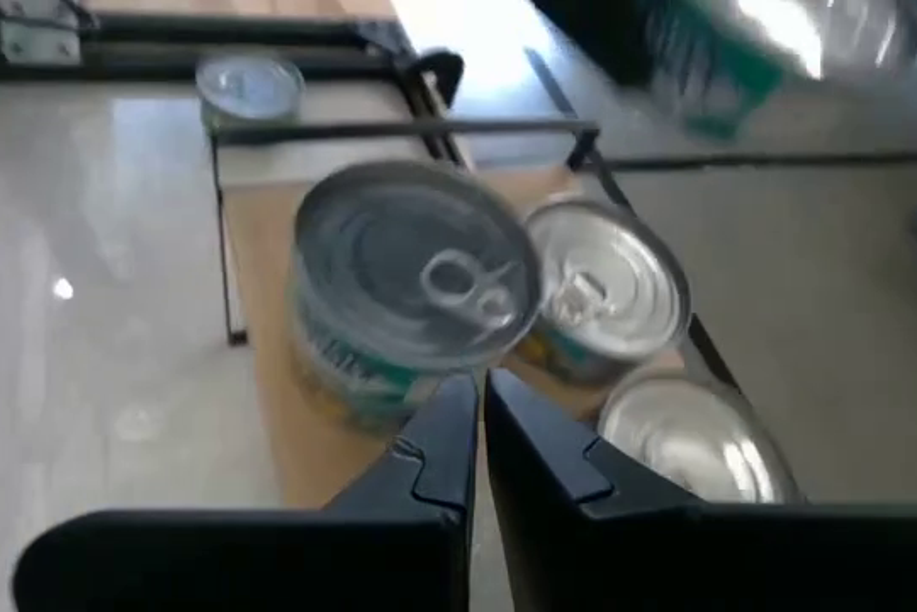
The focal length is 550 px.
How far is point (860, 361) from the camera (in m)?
1.726
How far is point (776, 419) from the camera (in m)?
1.514
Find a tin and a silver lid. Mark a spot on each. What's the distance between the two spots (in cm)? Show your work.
Tin: pixel (415, 260), depth ≈ 18.3 cm
Silver lid: pixel (675, 424), depth ≈ 21.3 cm
Gap in the image plane ≈ 11.6 cm
Depth gap = 21.3 − 18.3 = 3.0 cm
Straight-line distance = √(gap in the image plane² + depth gap²) = √(11.6² + 3.0²) = 12.0 cm
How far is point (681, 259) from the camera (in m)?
1.766
